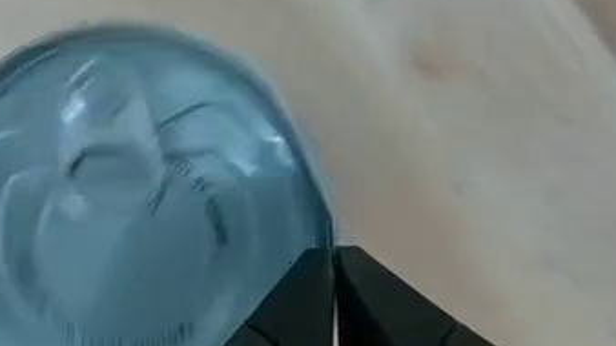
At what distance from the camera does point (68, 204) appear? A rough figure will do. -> 12 cm.
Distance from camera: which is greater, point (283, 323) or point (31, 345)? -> Point (31, 345).
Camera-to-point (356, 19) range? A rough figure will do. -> 14 cm.
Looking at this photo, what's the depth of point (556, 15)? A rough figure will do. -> 13 cm.
